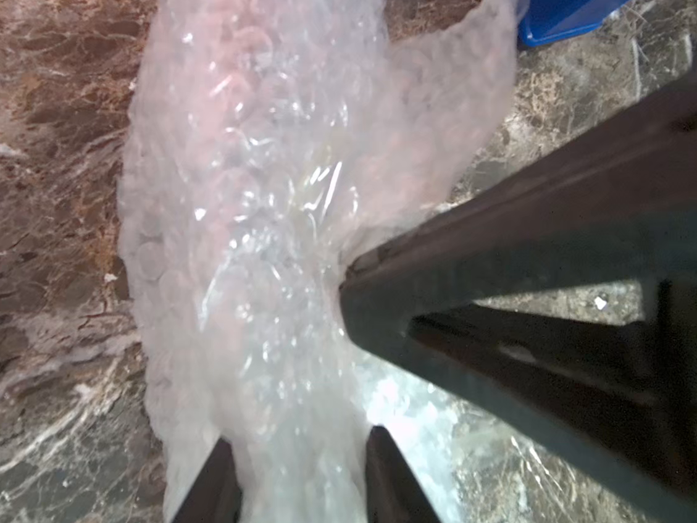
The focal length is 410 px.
Input: What's the range from the camera to the point at 138,44?
A. 30 cm B. 14 cm
Output: B
Input: What's the camera's distance to the point at 81,433?
A. 14 cm B. 24 cm
Output: A
Input: Any idea how far the point at 138,44 is from the point at 82,180?
A. 8 cm B. 5 cm C. 12 cm
Output: B
Input: I want to know how far the point at 125,501 is from the camera.
A. 9 cm B. 14 cm
Output: B
